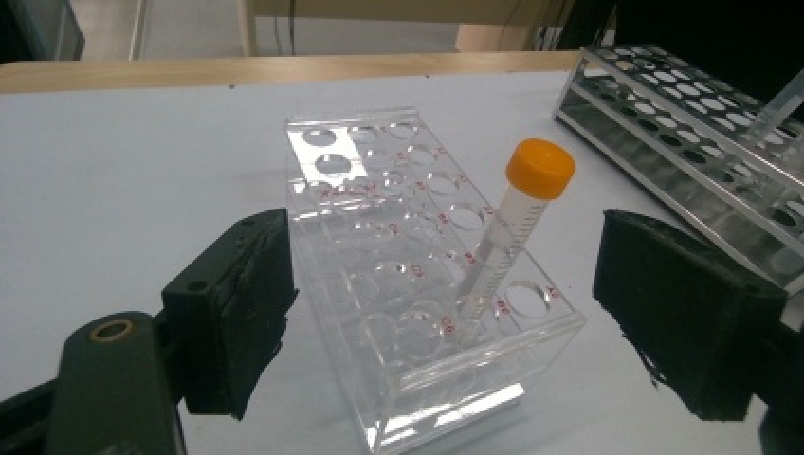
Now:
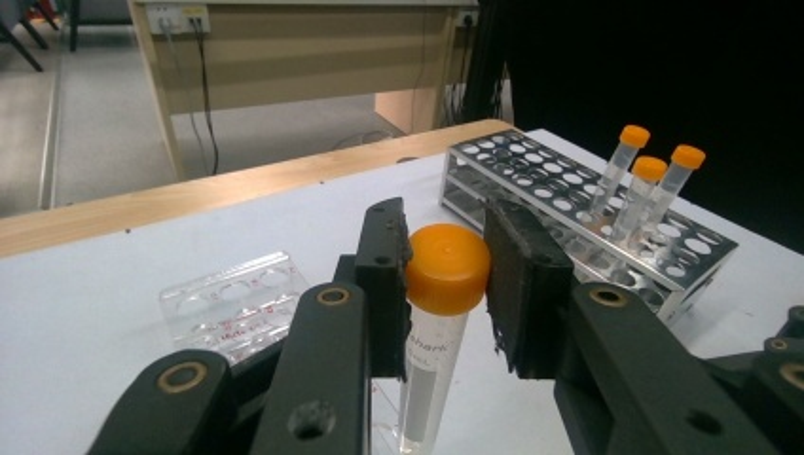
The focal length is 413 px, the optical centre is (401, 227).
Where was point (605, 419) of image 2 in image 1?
on the gripper
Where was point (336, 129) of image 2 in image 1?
hidden
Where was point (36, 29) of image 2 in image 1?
out of view
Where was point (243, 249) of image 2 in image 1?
hidden
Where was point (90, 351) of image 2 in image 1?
[197, 184]
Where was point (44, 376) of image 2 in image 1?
[156, 197]
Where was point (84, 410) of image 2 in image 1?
[193, 234]
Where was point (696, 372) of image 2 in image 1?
on the gripper
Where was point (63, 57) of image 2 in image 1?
out of view
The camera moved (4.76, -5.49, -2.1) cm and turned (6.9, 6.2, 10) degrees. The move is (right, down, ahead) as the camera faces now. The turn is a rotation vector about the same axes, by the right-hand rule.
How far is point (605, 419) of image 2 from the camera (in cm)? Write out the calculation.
Match in image 1: it moves with the camera, so can't triangulate
Depth by eye ≈ 6.6 cm
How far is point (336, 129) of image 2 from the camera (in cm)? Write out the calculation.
Match in image 1: hidden, so can't triangulate
Depth by eye ≈ 218.8 cm
